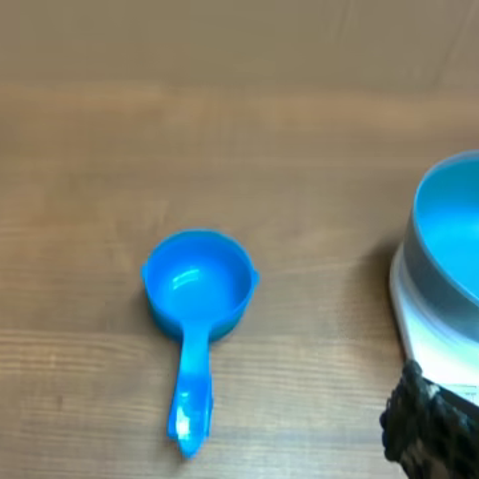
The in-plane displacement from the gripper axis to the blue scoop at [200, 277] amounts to 7 millimetres right and 130 millimetres down.
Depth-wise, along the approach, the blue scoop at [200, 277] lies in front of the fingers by 266 millimetres.
